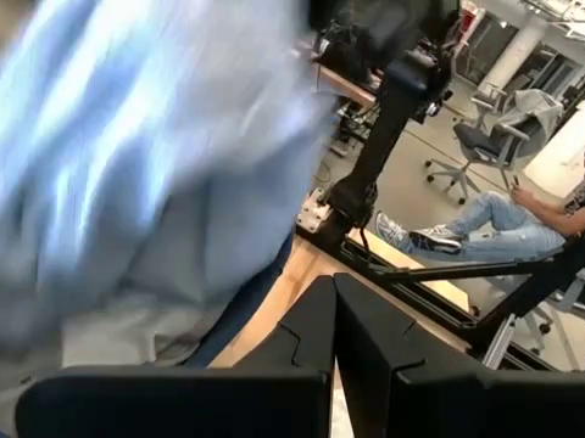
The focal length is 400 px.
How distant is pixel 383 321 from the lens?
0.074 m

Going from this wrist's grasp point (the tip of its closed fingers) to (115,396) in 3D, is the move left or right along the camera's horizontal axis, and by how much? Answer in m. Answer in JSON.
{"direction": "left", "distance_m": 0.026}

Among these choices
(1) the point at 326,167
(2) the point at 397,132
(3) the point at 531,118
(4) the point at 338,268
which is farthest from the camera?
(3) the point at 531,118

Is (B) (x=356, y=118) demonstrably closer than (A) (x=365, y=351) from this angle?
No

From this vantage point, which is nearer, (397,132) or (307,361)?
(307,361)

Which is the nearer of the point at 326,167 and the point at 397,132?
the point at 397,132

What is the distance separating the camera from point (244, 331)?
1.905 ft

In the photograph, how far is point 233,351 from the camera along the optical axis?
0.546m

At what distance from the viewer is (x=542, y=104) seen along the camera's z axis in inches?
155.10

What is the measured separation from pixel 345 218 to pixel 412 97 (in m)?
0.299

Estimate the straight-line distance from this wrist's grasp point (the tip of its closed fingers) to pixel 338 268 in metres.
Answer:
0.706

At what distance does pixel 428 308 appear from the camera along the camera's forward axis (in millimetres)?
818

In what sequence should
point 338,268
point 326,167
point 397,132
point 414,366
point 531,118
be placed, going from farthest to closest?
1. point 531,118
2. point 326,167
3. point 338,268
4. point 397,132
5. point 414,366

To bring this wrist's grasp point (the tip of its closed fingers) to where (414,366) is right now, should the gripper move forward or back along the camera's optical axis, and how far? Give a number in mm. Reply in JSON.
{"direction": "back", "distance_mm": 51}

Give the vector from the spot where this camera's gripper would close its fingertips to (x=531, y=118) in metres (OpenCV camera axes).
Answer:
(2.390, -1.029, 3.814)

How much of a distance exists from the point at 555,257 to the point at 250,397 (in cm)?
82.9

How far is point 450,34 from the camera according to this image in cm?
49.6

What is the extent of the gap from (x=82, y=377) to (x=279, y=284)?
665 millimetres

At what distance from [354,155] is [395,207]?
1.990 feet

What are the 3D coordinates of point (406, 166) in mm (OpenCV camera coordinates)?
(1153, -536, 3994)

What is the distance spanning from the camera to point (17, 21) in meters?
2.589

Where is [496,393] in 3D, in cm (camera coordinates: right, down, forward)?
(1.8, 1.5, 3.4)

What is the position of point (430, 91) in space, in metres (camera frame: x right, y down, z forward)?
(0.192, -0.177, 0.546)

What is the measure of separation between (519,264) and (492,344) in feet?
0.540

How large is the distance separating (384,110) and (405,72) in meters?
0.071

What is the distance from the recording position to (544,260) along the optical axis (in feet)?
2.355

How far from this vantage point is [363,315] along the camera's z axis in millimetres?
77
